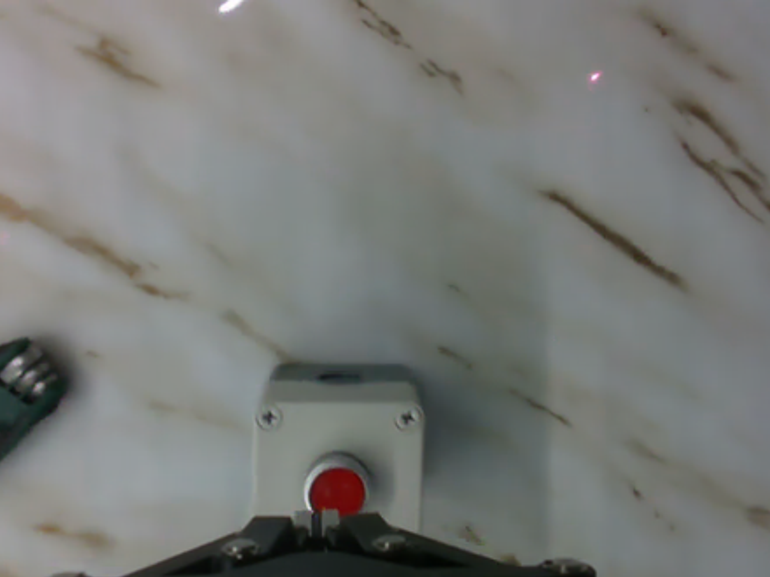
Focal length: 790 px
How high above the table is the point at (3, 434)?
1.6 cm
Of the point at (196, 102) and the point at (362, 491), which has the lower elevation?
the point at (196, 102)
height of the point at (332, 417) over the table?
7.8 cm
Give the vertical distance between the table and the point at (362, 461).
7.9 cm
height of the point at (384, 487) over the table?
7.9 cm
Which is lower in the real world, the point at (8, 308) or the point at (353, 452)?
the point at (8, 308)
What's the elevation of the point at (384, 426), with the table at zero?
7.7 cm
